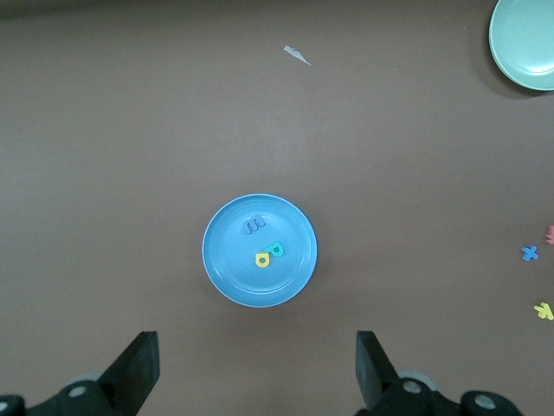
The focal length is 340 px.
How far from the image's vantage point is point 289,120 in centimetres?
58.7

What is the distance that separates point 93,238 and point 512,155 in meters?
0.762

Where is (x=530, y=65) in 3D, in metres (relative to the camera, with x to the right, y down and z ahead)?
(0.436, -0.255, 0.579)

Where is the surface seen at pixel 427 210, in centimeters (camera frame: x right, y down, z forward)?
(26.4, -0.3, 59.7)

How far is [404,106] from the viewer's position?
0.586 meters

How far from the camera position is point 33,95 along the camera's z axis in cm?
58.2

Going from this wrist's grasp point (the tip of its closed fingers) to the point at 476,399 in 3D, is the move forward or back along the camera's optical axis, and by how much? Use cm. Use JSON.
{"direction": "back", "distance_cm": 6.7}

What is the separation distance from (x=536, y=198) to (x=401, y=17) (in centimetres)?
40.1

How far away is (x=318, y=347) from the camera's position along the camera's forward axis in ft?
2.007

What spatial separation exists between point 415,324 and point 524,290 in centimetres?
20.7

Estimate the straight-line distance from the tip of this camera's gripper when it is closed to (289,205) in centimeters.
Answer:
41.7

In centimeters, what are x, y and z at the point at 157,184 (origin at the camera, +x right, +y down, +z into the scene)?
(-21.5, -4.9, 59.3)

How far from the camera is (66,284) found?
1.979ft

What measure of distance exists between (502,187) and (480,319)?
24.3 centimetres

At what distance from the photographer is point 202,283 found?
604mm

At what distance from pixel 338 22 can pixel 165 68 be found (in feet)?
1.020

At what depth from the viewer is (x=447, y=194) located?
59.6 cm

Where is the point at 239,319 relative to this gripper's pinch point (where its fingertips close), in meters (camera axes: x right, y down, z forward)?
(-0.063, 0.133, 0.444)

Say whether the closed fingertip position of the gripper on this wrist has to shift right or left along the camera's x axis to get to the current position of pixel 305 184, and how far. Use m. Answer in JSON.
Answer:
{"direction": "right", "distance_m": 0.055}

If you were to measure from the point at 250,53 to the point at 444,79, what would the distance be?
342 mm

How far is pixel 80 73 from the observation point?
58.0cm

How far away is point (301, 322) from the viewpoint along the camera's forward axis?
23.98 inches
